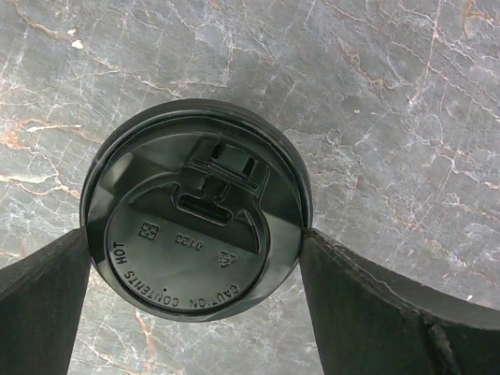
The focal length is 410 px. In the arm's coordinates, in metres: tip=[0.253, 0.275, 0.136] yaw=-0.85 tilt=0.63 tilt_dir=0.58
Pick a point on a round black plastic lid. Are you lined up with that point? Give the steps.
Round black plastic lid: pixel (198, 210)
Spot straight below the gripper: (193, 236)
Offset right in the picture ≈ 0.001 m
Offset up in the picture ≈ 0.012 m
Picture right, in the arm's axes = (cos(yaw), sin(yaw)) = (cos(-0.85), sin(-0.85)) = (0.660, -0.751)
Picture up, in the arm's axes = (-sin(yaw), cos(yaw)) = (0.751, 0.660)
Move = offset right * picture right + offset up * picture up = 0.001 * (0.660, -0.751) + 0.012 * (0.751, 0.660) = (0.010, 0.007) m
Target = tip + move = (0.253, 0.275) + (0.010, 0.007) = (0.263, 0.282) m
Distance to move = sqrt(0.010^2 + 0.007^2) = 0.012 m
Lined up (within 0.02 m)? 0.012 < 0.02, so yes
